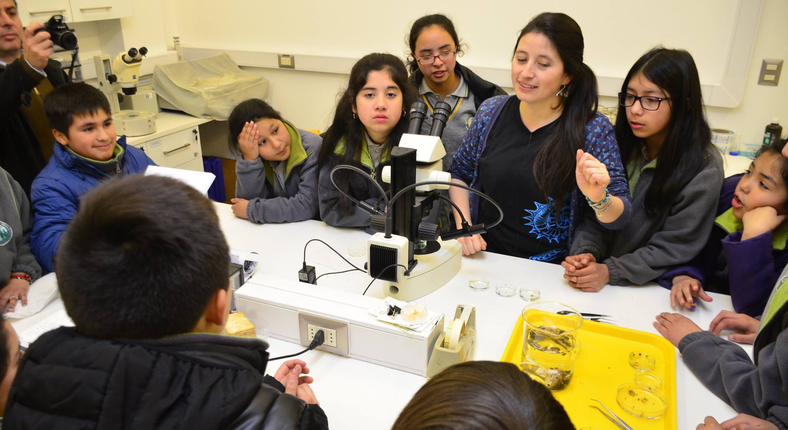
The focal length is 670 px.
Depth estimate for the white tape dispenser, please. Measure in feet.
4.0 feet.
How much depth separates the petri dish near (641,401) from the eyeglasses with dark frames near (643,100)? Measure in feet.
1.3 feet.
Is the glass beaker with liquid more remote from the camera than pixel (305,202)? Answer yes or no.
No.
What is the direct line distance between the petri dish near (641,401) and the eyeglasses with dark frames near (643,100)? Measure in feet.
2.4 feet.
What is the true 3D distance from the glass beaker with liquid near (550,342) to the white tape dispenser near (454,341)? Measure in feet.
0.6 feet.
